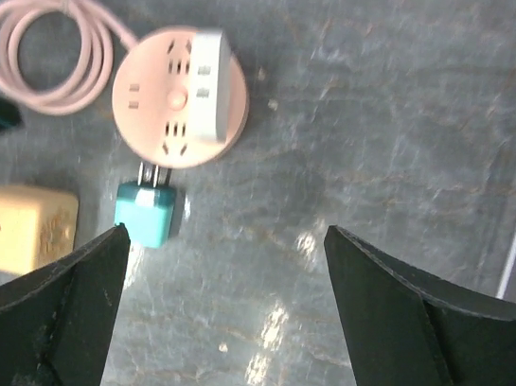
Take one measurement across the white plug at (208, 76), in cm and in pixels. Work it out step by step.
Physical size ≈ 6.4 cm
Endpoints: (206, 140), (211, 29)
Apparent size = √((211 − 206)² + (140 − 29)²) = 111 px
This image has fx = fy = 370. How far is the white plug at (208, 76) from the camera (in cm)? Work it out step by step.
Depth = focal length × physical size / apparent size = 370 × 6.4 / 111 = 21.3 cm
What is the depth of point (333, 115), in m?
0.287
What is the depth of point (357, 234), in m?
0.291
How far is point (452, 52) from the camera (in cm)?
27.4
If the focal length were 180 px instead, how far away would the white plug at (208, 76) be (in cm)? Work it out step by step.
Depth = focal length × physical size / apparent size = 180 × 6.4 / 111 = 10.4 cm
